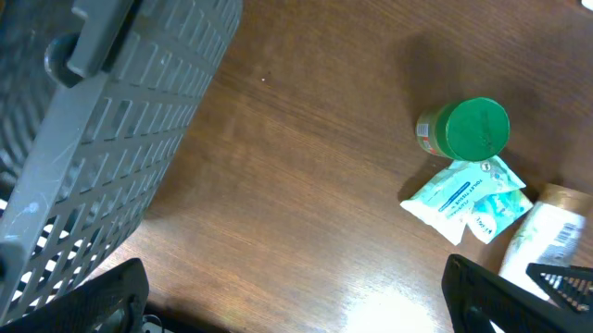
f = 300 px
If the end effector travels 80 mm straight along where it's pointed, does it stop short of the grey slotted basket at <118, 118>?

Yes

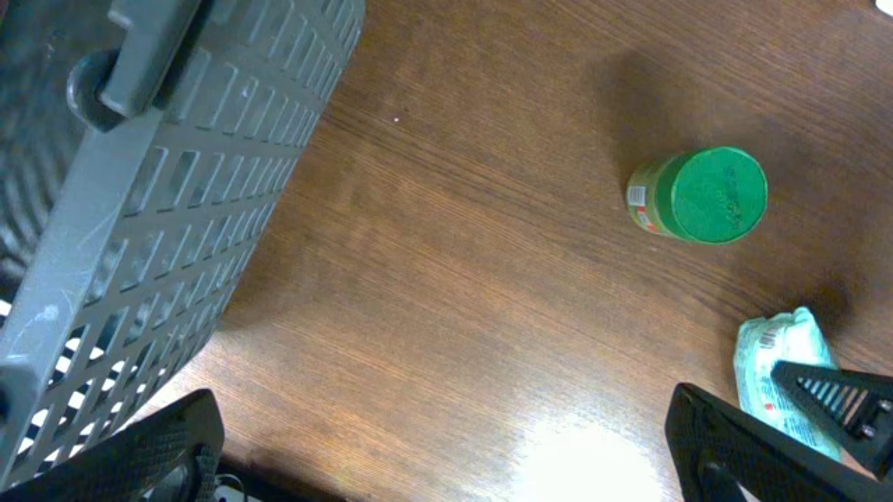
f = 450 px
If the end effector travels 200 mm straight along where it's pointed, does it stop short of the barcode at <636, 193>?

Yes

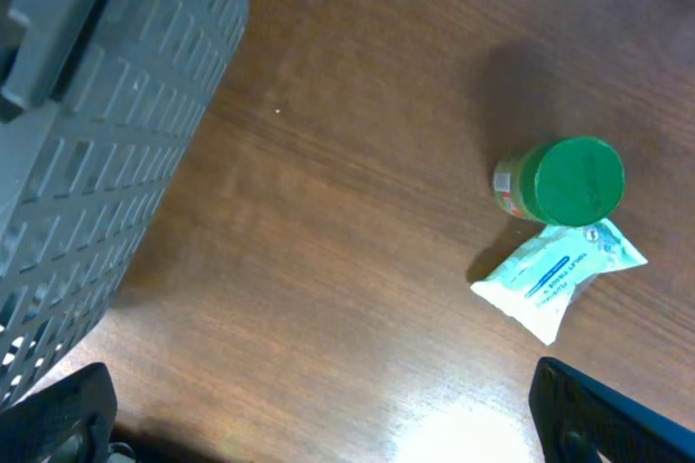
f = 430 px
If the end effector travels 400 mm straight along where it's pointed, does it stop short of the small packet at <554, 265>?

No

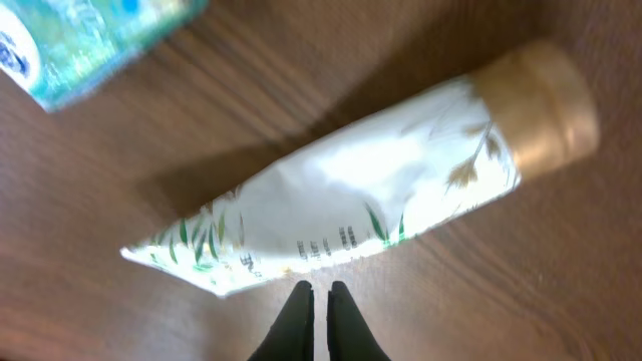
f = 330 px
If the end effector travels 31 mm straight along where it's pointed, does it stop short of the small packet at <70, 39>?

Yes

